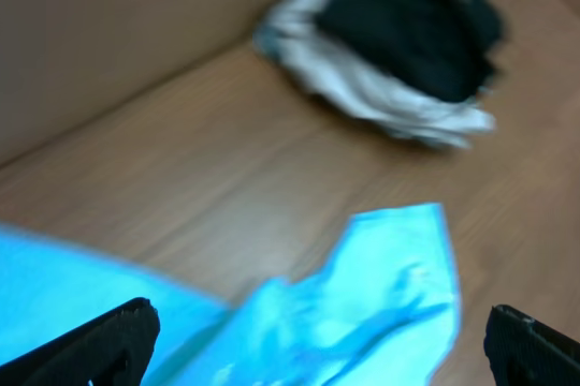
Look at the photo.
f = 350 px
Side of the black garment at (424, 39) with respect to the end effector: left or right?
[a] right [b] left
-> a
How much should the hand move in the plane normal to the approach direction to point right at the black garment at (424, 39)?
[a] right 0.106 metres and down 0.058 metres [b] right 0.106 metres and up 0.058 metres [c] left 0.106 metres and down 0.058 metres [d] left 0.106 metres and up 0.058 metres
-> b
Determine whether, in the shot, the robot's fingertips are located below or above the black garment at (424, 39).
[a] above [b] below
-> b
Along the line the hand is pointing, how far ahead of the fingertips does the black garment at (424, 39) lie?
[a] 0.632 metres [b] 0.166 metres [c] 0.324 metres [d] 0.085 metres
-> c
